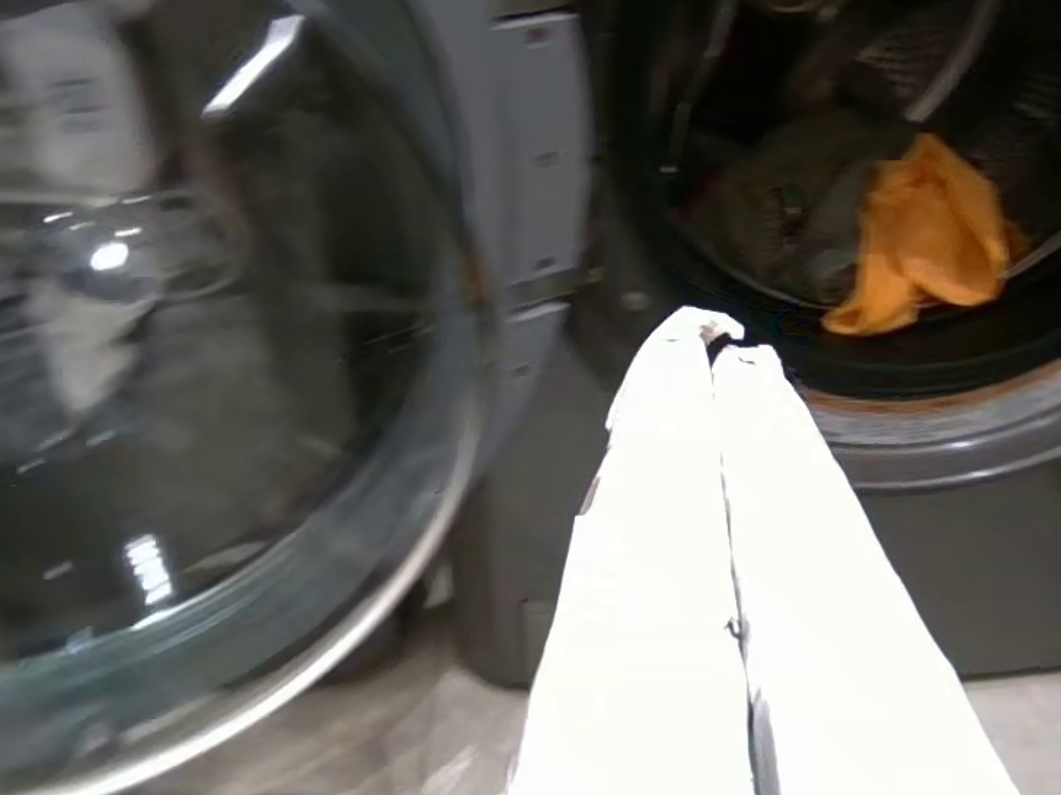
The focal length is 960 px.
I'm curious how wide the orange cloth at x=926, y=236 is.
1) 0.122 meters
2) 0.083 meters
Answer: 1
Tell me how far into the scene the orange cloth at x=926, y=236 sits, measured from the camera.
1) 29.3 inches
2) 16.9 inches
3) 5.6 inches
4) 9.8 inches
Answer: 1
